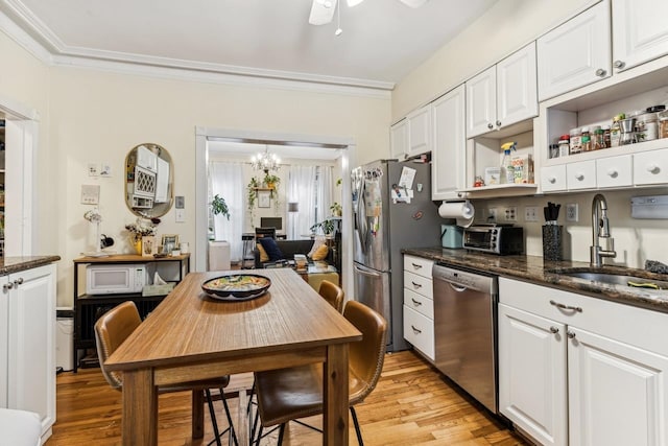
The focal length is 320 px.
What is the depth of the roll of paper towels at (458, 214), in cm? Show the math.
Opposite edges: (438, 213), (474, 213)
Real span ≈ 29.8 cm
Span in the image = 474 - 438 = 36 px
Depth = focal length * real span / span in the image = 320 * 29.8 / 36 = 264.9 cm
